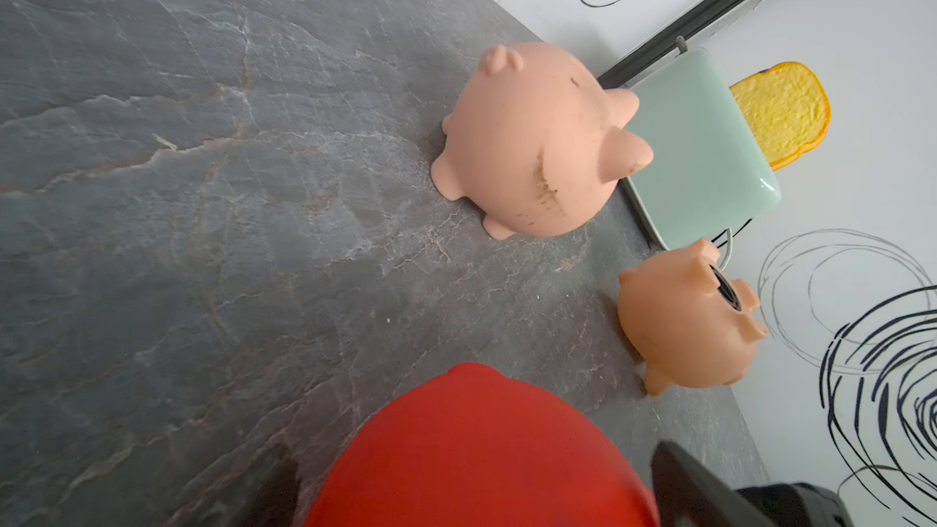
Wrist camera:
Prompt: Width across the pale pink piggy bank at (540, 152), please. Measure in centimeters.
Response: 10.6cm

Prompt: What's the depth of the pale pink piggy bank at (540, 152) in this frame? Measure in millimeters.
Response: 202mm

